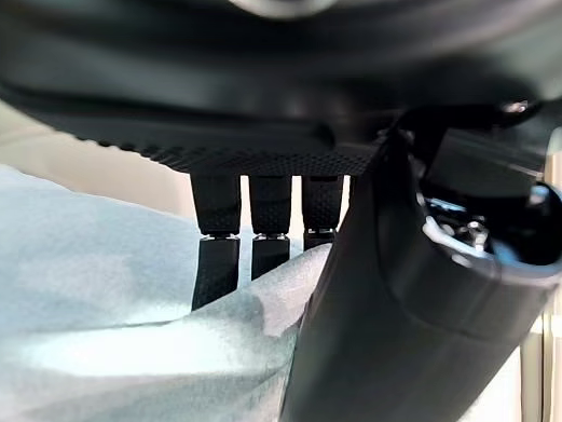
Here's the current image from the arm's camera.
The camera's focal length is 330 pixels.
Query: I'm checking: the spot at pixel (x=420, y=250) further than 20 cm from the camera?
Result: No
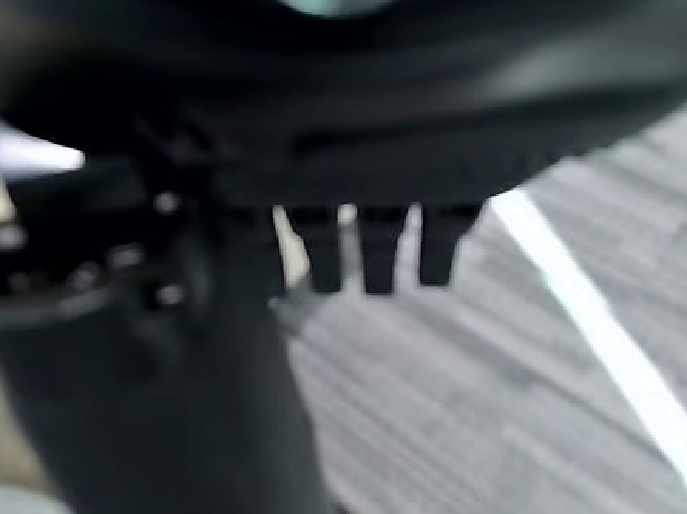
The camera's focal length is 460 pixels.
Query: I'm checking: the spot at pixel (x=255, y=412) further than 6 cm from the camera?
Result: Yes
